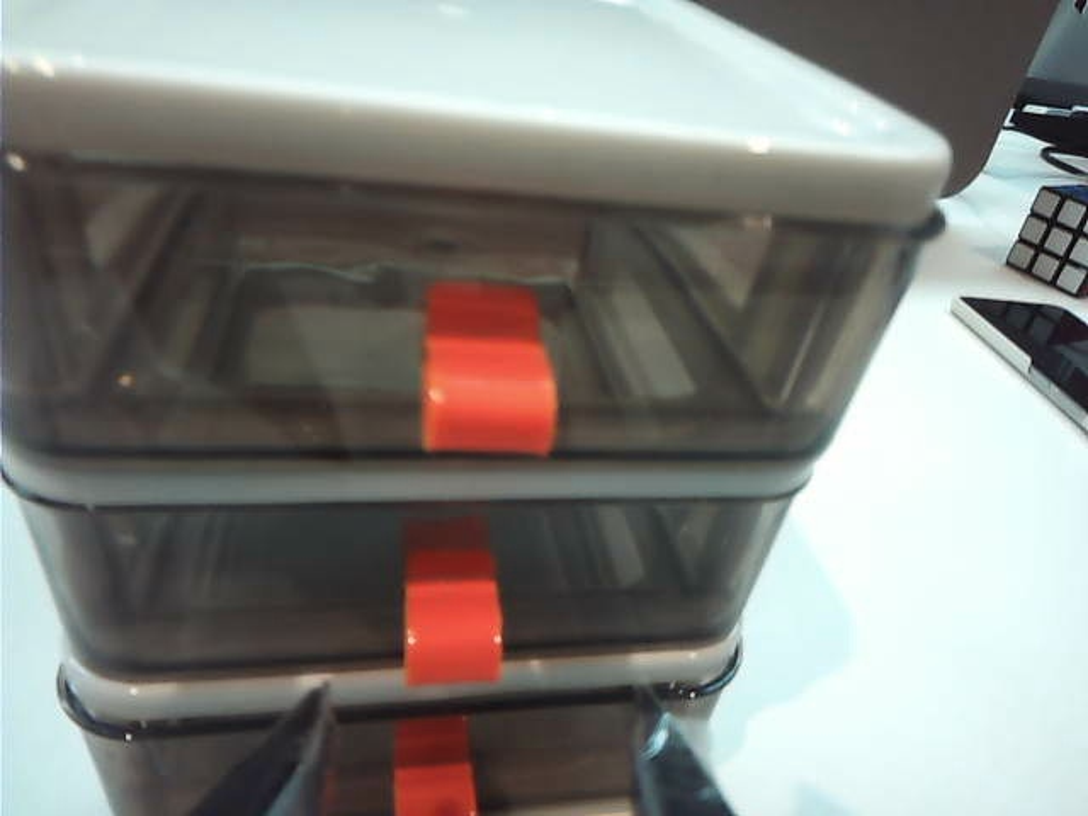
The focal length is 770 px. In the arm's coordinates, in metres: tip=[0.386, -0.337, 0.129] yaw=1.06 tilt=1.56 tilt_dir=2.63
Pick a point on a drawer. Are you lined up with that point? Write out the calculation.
Drawer: at (323, 366)
Where the gripper would land, going straight down: below the picture
Error right in the picture ≈ -0.028 m
Error up in the picture ≈ 0.031 m
Picture right, in the arm's axes = (cos(yaw), sin(yaw)) = (cos(1.06), sin(1.06)) = (0.489, 0.872)
Picture up, in the arm's axes = (-sin(yaw), cos(yaw)) = (-0.872, 0.489)
Move = error right × picture right + error up × picture up = -0.028 × (0.489, 0.872) + 0.031 × (-0.872, 0.489) = (-0.041, -0.009) m
Goal = tip + move = (0.386, -0.337) + (-0.041, -0.009) = (0.345, -0.346) m
Distance to move = √((-0.041)² + (-0.009)²) = 0.042 m
Lined up (within 0.02 m)? 0.042 ≥ 0.02, so no
